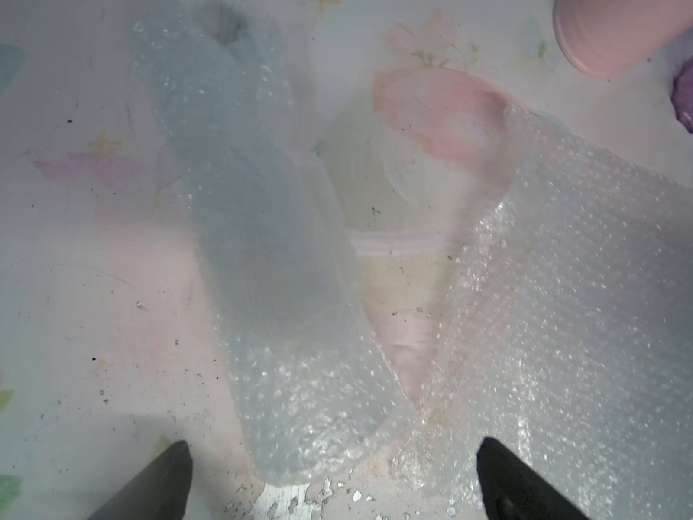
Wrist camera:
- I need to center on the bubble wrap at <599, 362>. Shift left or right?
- Right
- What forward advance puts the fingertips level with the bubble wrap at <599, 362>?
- 5.2 in
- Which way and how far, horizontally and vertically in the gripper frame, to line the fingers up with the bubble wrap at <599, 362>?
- 9.0 in to the right, then 3.5 in down
